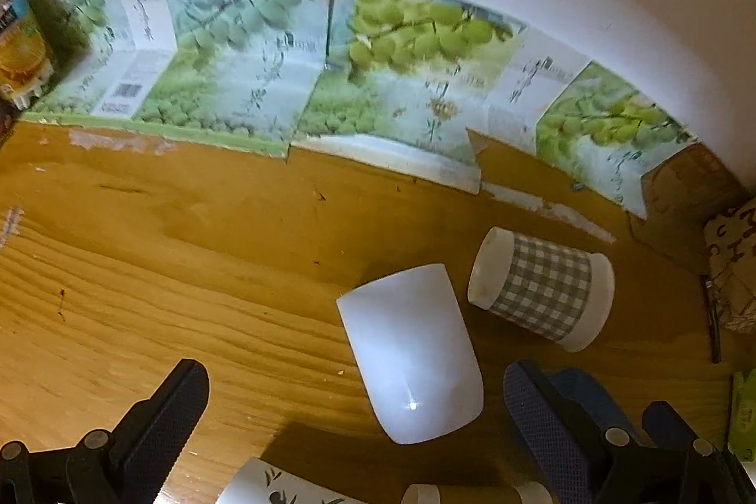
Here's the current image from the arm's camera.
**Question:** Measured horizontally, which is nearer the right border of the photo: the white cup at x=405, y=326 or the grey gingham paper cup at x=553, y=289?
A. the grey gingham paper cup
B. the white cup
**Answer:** A

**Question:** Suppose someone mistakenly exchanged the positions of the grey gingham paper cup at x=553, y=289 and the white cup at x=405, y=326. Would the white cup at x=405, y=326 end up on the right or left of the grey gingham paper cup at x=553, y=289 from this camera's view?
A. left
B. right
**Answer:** B

